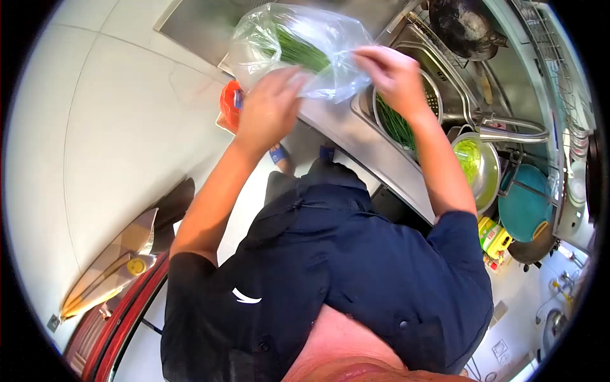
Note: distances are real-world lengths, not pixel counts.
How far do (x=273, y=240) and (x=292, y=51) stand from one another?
0.47m

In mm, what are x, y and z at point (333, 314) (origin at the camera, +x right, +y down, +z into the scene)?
(31, 139, 163)

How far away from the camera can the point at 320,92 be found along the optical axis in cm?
40.7

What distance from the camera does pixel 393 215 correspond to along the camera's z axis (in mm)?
1362

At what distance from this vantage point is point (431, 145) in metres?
0.27

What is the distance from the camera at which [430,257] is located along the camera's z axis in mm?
197

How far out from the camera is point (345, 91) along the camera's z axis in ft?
1.28

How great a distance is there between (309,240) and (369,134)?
0.39 metres

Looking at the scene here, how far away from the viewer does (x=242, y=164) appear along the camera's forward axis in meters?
0.31

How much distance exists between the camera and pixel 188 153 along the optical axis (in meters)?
0.68

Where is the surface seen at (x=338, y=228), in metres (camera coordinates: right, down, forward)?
(0.051, 0.071, 0.274)

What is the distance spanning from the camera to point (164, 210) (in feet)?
2.34

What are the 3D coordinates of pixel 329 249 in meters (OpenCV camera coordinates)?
(0.033, 0.091, 0.239)

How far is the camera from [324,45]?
439 mm
